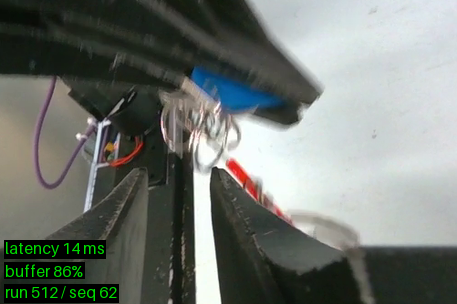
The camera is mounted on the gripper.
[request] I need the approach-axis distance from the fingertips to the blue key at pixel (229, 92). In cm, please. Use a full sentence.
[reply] Along where the gripper points, the separation between its tips and the blue key at pixel (229, 92) is 0.9 cm.
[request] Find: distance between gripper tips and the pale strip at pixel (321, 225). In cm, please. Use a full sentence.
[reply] The pale strip at pixel (321, 225) sits 25.3 cm from the gripper's fingertips.
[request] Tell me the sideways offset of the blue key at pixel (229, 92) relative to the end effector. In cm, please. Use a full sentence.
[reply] The left/right gap between the gripper fingers and the blue key at pixel (229, 92) measures 1.6 cm right.
